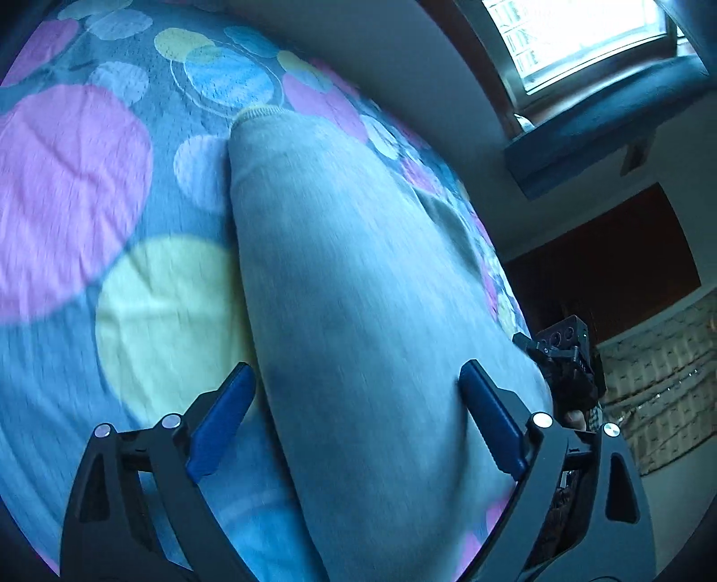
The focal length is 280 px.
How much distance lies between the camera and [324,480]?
0.097 metres

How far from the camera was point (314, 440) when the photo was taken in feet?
0.334

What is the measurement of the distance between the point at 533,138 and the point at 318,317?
91.8 cm

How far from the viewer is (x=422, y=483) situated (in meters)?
0.089

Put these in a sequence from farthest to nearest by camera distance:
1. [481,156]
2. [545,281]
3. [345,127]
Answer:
[545,281]
[481,156]
[345,127]

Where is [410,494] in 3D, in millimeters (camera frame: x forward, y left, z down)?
(87, -21, 81)

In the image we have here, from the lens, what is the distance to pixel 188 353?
0.381 ft

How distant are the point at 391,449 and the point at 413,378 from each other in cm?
3.0

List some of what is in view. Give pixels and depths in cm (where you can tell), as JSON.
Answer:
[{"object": "folded grey knit garment", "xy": [341, 278], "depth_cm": 11.4}, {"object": "spotted bedspread", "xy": [112, 287]}, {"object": "dark wooden door", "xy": [605, 260]}]

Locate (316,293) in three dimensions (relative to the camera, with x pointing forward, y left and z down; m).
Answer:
(0.113, 0.017, 0.001)

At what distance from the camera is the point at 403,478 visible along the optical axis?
3.53 inches

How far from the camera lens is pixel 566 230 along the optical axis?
1.684 meters

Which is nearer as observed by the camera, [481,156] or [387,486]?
[387,486]

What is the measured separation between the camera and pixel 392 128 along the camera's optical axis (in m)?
0.490

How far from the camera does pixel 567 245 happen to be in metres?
1.705

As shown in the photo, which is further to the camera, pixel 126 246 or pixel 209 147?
pixel 209 147

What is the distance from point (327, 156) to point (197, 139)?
11.0 cm

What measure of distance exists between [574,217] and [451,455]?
7.602 feet
